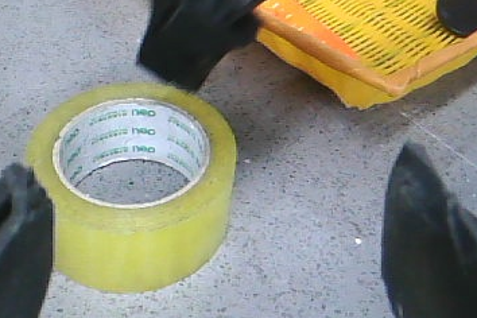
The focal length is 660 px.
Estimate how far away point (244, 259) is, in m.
0.359
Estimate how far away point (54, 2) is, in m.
0.544
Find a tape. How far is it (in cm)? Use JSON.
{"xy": [113, 247], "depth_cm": 31.6}
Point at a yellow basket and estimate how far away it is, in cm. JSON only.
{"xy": [356, 24], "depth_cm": 53.5}
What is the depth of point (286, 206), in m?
0.390
